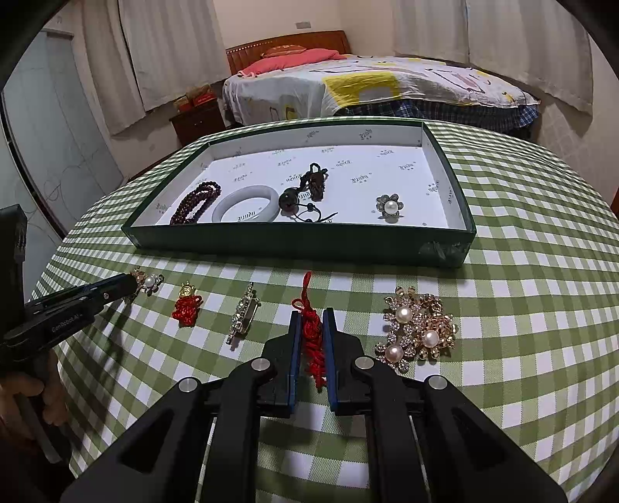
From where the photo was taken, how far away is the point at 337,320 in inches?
5.44

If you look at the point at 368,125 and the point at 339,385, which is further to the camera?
the point at 368,125

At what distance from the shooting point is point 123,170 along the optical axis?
1.848 m

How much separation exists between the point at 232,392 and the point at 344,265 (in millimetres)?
119

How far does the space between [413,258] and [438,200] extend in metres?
0.084

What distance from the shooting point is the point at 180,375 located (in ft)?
0.413

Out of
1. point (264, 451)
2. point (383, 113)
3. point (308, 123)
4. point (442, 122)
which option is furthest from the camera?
point (383, 113)

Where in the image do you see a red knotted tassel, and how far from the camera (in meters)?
(311,336), 0.120 meters

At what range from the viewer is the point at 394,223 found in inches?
7.11

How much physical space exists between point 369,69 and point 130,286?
2.619 feet

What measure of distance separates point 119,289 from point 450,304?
0.261m

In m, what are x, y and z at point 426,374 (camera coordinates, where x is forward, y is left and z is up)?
(0.106, -0.061, -0.062)

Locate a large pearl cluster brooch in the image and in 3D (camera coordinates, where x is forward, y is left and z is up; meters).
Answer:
(418, 332), at (0.112, -0.056, -0.039)

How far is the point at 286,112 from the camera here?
0.689 meters

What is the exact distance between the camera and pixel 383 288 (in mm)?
147

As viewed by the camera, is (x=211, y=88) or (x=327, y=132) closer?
(x=327, y=132)

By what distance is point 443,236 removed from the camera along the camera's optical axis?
0.125 m

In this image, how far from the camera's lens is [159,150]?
1.949 m

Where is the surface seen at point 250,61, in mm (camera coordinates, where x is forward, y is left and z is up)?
(1701, 626, 1977)
